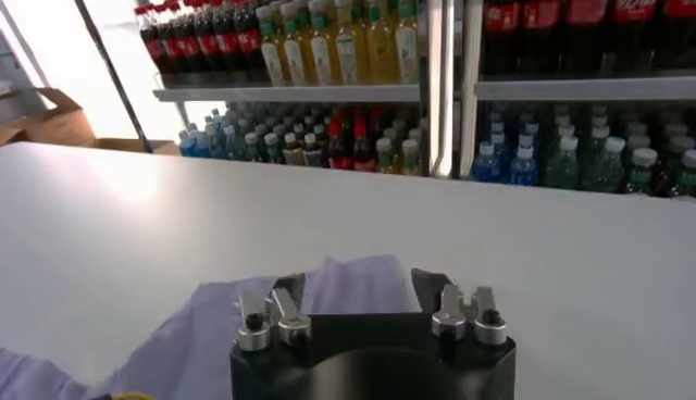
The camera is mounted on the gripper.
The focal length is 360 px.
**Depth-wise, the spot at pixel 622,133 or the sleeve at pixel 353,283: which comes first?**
The sleeve at pixel 353,283.

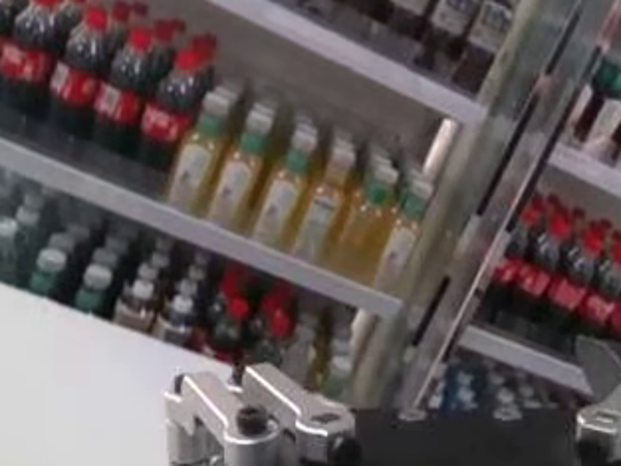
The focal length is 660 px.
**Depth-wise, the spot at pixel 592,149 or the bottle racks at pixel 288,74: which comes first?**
The spot at pixel 592,149.

